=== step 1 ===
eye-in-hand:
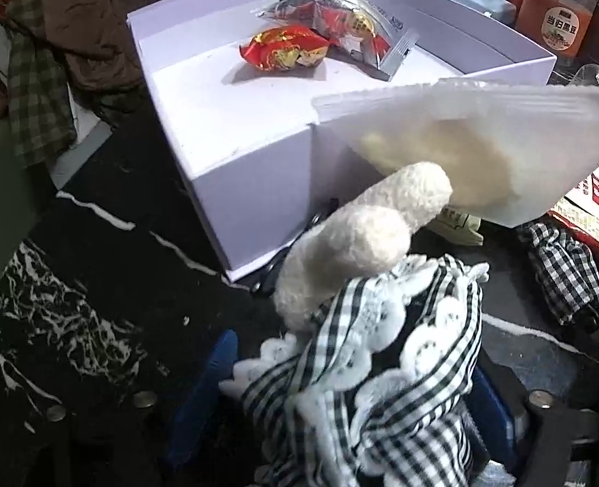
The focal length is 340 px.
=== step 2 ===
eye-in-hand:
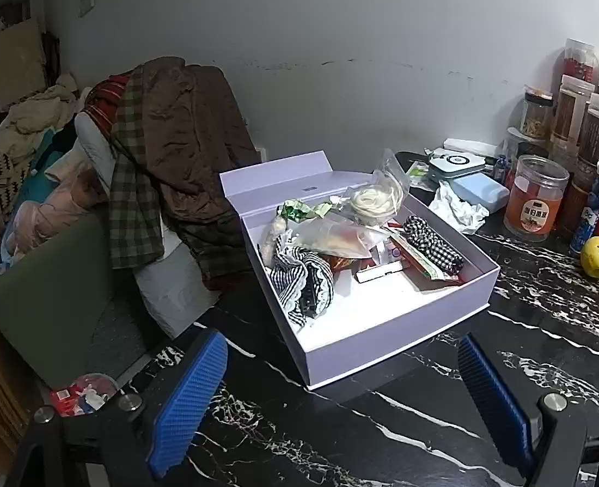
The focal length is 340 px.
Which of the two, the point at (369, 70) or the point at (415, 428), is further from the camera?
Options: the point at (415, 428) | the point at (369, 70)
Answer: the point at (369, 70)
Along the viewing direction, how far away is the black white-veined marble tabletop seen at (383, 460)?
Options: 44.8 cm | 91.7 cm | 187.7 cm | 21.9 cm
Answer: 21.9 cm
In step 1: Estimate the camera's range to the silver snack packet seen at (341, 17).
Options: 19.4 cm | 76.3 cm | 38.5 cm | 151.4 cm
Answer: 19.4 cm
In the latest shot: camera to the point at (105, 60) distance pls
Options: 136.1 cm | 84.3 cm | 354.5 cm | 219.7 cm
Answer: 136.1 cm
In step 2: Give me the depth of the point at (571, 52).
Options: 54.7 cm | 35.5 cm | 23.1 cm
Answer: 35.5 cm
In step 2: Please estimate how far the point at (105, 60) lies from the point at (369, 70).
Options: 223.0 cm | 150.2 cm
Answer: 150.2 cm
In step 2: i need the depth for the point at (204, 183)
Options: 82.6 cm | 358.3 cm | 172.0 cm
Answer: 82.6 cm
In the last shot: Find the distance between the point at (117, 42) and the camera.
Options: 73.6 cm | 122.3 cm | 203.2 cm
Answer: 122.3 cm
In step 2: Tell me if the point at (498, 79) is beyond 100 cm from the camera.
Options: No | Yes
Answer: No
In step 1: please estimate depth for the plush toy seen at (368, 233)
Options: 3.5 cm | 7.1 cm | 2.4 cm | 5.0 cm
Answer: 7.1 cm
